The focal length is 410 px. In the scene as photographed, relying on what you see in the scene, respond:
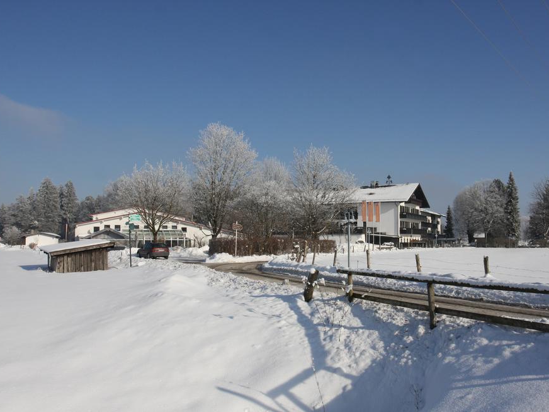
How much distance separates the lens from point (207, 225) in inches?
1989

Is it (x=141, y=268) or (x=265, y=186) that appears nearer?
(x=141, y=268)

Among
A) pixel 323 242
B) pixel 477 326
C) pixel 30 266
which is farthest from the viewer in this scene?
pixel 323 242

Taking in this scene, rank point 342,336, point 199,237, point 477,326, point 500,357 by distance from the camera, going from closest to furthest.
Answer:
point 500,357
point 477,326
point 342,336
point 199,237

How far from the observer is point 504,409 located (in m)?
4.70

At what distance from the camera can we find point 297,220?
164 feet

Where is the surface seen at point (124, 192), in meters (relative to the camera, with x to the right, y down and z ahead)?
(-19.27, -1.75, 53.83)

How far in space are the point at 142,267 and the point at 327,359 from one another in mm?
15376

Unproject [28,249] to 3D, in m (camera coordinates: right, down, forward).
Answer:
(-35.93, 6.41, 61.67)

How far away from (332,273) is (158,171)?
38.2 metres

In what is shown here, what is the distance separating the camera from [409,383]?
21.9ft

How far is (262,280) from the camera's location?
17574 millimetres

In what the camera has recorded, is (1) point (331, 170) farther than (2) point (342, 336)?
Yes

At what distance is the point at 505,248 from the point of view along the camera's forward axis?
197 feet

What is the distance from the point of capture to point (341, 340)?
8211mm

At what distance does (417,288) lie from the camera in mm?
14611

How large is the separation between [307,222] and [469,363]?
1617 inches

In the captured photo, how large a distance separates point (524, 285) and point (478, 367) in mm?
1717

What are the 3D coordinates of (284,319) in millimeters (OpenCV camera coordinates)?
(230, 2643, 9523)

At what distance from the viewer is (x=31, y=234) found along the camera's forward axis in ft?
263

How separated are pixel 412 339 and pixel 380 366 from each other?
848mm

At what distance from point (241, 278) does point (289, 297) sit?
516 centimetres

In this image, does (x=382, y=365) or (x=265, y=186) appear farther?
(x=265, y=186)
